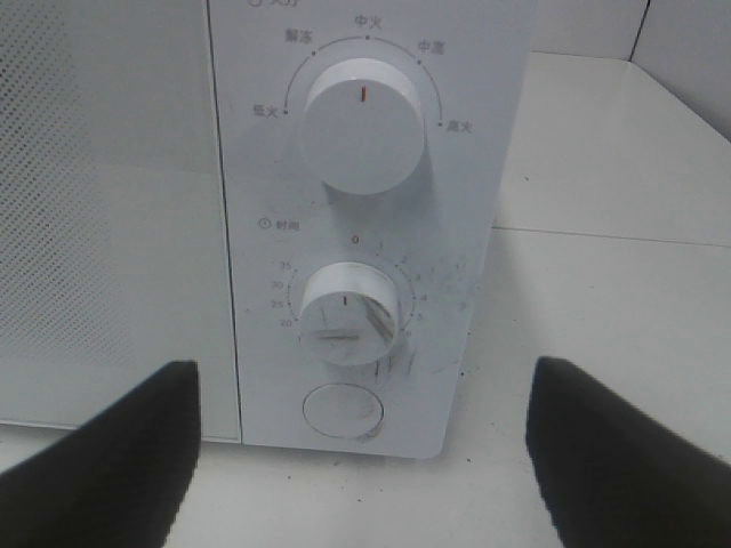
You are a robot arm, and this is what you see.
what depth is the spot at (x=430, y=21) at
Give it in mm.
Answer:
Looks like 163 mm.
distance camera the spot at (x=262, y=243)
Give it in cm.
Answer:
Somewhere near 20.7 cm.
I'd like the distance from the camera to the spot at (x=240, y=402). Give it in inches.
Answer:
It's 10.0 in away.
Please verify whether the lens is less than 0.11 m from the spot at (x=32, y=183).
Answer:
no
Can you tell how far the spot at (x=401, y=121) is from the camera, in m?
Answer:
Roughly 0.162 m from the viewpoint.
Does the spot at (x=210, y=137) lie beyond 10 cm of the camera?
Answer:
yes
